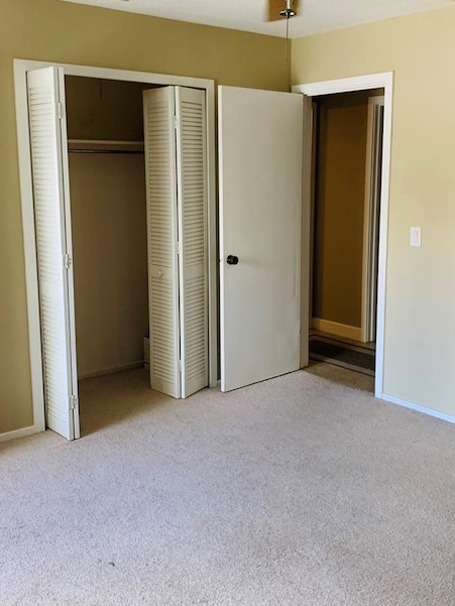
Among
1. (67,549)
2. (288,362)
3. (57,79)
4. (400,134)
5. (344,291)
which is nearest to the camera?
(67,549)

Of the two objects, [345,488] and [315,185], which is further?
[315,185]

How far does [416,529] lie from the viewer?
8.84 ft

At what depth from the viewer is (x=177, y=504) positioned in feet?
9.53

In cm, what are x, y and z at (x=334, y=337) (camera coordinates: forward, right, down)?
(569, 97, 31)

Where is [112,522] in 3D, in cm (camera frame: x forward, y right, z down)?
(277, -49, 95)

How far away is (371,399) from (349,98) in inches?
103

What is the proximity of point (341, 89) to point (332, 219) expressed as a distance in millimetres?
1660

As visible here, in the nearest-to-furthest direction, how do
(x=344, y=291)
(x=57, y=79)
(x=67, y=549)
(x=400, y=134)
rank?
(x=67, y=549), (x=57, y=79), (x=400, y=134), (x=344, y=291)

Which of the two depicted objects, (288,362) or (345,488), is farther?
(288,362)

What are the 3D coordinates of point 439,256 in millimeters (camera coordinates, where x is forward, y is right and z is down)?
(3690, 1251, -275)

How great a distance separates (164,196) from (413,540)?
2.44 m

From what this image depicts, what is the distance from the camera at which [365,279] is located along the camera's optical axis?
543 cm

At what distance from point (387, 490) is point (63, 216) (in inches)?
83.7

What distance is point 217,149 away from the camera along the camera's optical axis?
4091 mm

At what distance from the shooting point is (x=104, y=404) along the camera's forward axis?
4077 millimetres

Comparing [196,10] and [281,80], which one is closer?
[196,10]

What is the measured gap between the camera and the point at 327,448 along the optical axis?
11.3 ft

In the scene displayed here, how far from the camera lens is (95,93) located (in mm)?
4378

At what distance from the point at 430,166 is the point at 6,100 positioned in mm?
2394

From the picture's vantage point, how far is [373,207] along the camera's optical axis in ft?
17.3

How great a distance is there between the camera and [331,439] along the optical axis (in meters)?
3.57

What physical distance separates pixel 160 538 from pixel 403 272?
7.20 feet
